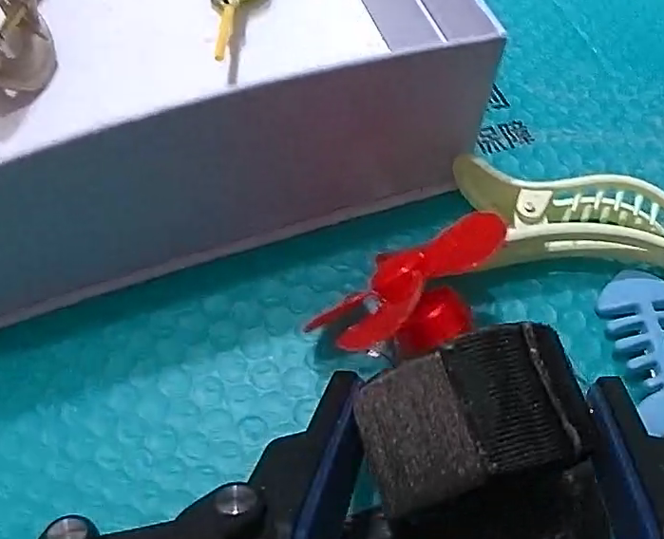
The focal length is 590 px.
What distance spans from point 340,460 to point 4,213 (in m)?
0.09

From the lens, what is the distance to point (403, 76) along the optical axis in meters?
0.13

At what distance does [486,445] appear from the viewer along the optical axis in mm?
85

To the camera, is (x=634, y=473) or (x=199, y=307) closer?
(x=634, y=473)

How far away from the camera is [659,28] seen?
0.727 ft

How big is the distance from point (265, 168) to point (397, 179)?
0.04m

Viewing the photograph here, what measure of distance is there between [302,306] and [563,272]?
0.249ft

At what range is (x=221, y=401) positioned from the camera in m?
0.14

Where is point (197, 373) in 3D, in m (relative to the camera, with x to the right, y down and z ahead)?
(-0.036, 0.027, 0.149)

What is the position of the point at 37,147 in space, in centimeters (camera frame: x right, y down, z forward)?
(-6.5, -2.4, 11.3)

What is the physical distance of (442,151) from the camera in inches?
6.22

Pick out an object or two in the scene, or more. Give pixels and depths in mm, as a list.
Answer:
- cream hair clip [626, 235]: 147 mm
- blue fishbone clip [659, 344]: 139 mm
- red fan toy [440, 320]: 132 mm
- black foam-and-strap block [474, 416]: 88 mm
- open lilac box [170, 202]: 140 mm

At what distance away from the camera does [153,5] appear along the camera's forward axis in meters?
0.22

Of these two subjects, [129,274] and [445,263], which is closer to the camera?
[445,263]

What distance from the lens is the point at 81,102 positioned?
195 mm

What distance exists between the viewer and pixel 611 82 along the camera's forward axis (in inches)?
8.00

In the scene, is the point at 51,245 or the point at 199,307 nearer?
the point at 51,245

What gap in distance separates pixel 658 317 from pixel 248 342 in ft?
0.37
